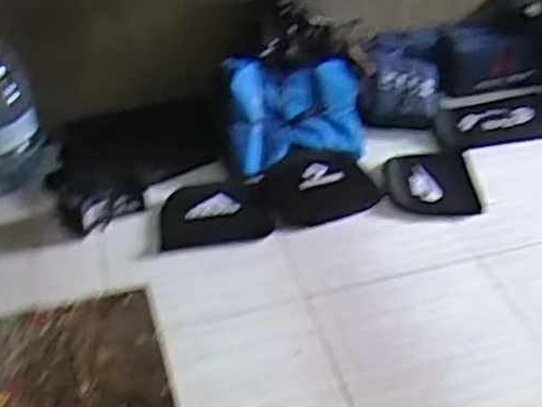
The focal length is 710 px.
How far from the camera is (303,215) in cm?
169.8

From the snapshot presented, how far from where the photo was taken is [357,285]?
147.5 centimetres

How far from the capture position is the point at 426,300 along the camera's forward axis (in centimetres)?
143.2

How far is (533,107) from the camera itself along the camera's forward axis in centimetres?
190.0

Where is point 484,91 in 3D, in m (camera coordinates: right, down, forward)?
(0.583, -0.307, 1.921)

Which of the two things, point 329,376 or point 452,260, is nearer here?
point 329,376

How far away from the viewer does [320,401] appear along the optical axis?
1.255m

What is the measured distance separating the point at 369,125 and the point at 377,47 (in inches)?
9.65

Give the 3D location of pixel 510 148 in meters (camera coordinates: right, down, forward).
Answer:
(0.609, -0.139, 1.786)

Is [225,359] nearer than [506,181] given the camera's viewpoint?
Yes

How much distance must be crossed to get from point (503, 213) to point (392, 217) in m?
0.254

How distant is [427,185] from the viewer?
1.678 meters

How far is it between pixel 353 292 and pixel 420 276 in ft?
0.486

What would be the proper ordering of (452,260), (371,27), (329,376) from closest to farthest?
(329,376) → (452,260) → (371,27)

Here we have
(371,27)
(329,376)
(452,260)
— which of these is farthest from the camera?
(371,27)

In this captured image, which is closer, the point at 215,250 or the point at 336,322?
the point at 336,322

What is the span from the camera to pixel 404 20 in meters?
1.866

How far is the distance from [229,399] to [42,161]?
2.688 feet

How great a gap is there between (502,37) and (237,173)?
2.764 ft

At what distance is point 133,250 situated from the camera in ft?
5.446

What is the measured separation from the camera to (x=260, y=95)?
171.2 centimetres

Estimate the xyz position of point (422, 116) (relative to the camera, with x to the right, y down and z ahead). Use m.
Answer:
(0.396, -0.228, 1.844)

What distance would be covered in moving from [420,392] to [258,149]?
0.737m
